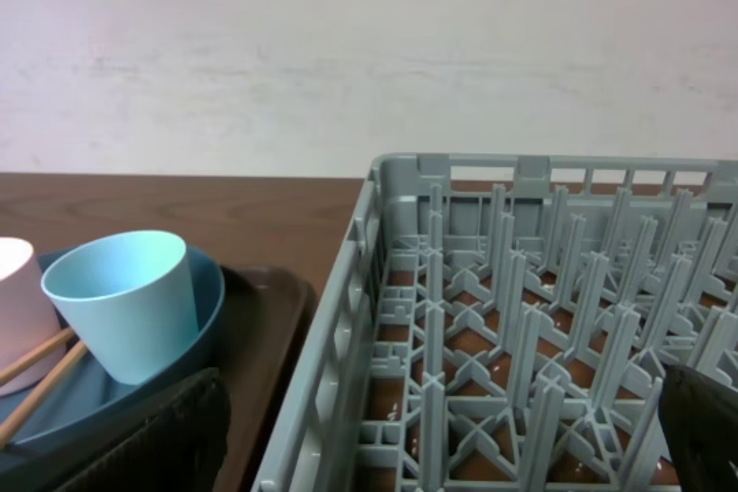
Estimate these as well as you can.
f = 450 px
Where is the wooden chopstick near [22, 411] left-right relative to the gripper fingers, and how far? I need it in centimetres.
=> 24.0 cm to the left.
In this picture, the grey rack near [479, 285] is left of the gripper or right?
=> Right.
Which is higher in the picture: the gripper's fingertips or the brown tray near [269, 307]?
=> The brown tray near [269, 307].
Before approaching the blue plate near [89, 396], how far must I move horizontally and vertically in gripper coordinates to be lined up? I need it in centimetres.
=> 22.5 cm to the left and 13.9 cm down.
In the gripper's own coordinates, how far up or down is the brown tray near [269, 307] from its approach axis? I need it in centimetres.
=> 13.2 cm down.
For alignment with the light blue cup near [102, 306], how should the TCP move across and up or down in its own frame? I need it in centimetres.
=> 18.7 cm to the left and 6.3 cm down.
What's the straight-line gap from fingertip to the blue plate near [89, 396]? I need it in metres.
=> 0.302 m.
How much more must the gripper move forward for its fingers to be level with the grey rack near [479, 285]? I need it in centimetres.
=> 25.9 cm.
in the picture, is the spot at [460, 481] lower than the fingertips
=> Yes.
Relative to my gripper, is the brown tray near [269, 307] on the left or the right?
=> Left.
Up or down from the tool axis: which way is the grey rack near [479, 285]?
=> Down.
